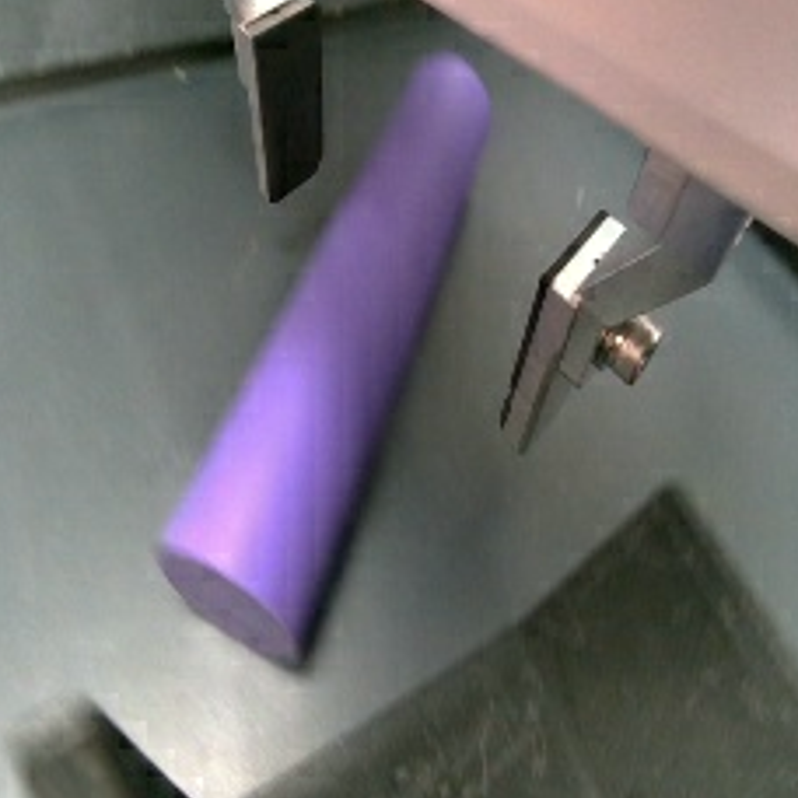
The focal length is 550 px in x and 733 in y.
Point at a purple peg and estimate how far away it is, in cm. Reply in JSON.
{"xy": [250, 547], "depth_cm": 10.6}
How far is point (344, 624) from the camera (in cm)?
12.8
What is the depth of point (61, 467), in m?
0.142
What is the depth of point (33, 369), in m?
0.155
